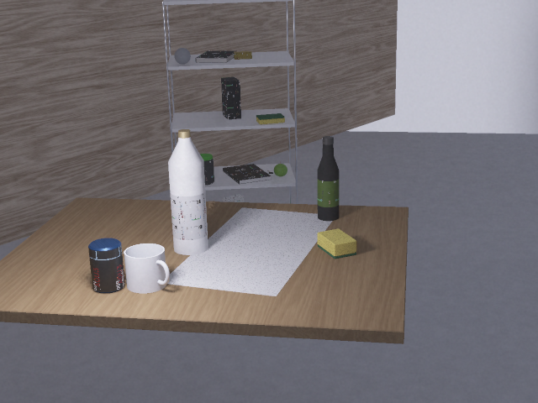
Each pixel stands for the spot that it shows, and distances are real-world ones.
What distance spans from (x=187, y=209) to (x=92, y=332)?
5.234 feet

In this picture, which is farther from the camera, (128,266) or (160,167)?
(160,167)

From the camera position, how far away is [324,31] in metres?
6.254

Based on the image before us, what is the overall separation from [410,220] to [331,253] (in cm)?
268.3

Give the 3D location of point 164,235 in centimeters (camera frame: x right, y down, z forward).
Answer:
(-28.1, 9.1, 227.3)

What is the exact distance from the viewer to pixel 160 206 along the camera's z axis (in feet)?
8.209

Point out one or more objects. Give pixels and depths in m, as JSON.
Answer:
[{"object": "mug", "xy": [145, 268], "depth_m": 1.901}, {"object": "can", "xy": [107, 265], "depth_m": 1.901}]

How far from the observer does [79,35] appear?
462.4cm

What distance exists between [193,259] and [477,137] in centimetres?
469.7

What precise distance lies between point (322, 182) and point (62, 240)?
715mm

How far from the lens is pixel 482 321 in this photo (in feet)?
11.512

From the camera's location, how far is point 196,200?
209.5 centimetres

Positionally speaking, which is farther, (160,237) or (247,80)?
(247,80)

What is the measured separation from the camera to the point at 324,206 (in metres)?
2.335

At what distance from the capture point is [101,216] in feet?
7.995

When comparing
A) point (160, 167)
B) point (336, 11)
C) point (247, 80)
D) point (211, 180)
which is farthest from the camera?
point (336, 11)

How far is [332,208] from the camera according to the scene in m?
2.336

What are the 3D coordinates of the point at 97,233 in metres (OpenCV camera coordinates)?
(-0.464, 0.088, 2.299)
